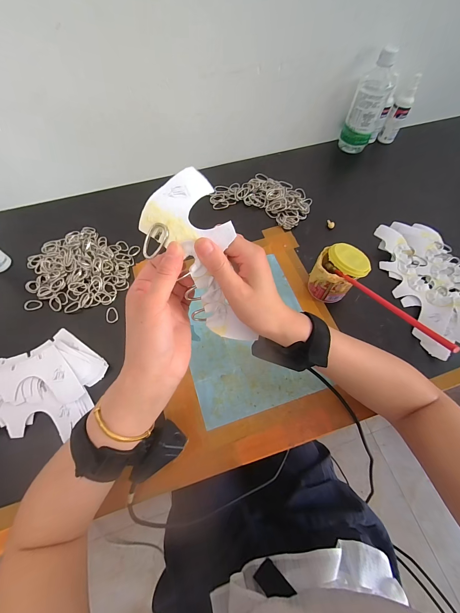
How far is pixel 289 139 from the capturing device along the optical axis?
1.945ft

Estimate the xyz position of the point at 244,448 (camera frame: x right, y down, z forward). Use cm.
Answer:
(2.0, 19.2, 34.3)

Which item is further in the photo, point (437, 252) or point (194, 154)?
point (194, 154)

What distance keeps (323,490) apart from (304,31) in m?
0.825

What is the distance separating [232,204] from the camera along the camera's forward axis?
0.545m

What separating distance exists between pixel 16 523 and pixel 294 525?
15.70 inches

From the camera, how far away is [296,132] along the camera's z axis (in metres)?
0.584

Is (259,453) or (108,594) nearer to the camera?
(259,453)

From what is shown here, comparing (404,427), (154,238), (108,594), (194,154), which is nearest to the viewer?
(154,238)

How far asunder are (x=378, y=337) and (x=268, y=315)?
26.5cm

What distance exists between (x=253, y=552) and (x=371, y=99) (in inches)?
33.60

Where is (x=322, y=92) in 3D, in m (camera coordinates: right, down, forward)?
(0.192, -0.446, 0.531)

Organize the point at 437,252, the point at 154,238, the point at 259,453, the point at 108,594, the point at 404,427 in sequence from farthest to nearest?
the point at 108,594, the point at 437,252, the point at 259,453, the point at 404,427, the point at 154,238

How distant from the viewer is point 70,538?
0.247 meters

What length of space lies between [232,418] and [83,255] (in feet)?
1.248

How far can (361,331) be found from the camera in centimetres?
42.9

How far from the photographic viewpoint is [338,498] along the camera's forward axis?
0.460 meters

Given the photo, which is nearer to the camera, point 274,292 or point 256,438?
point 274,292

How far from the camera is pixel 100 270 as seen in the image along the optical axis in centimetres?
45.3

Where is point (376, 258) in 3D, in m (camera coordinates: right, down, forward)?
(0.275, -0.091, 0.479)

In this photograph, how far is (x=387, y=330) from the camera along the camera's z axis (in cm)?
40.3

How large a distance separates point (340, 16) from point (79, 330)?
70.5cm

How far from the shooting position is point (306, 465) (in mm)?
481
